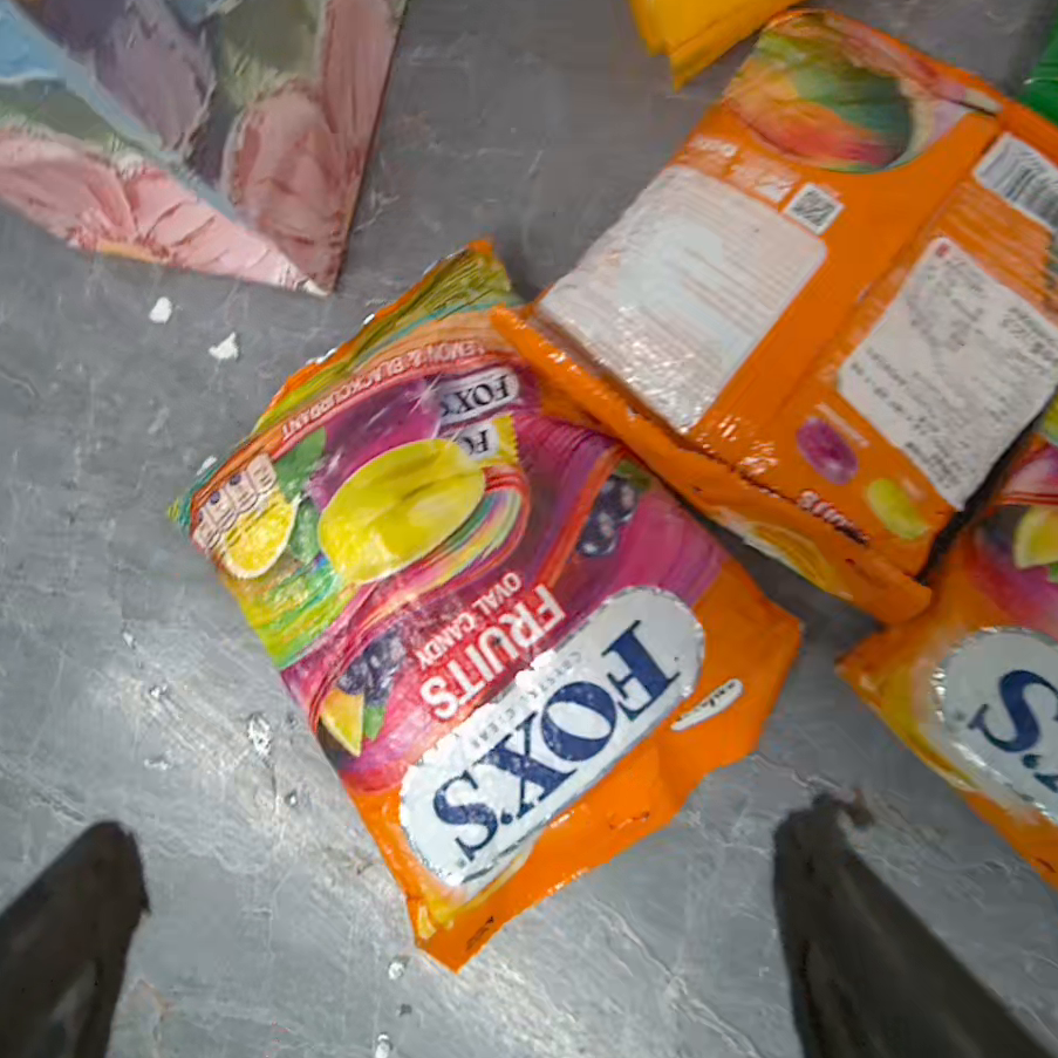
Can you estimate how wide the bag near (527,649) actually is? Answer: 15.8 centimeters
How far from the camera would you say the orange packet near (816,327) is? Answer: 22.1 centimeters
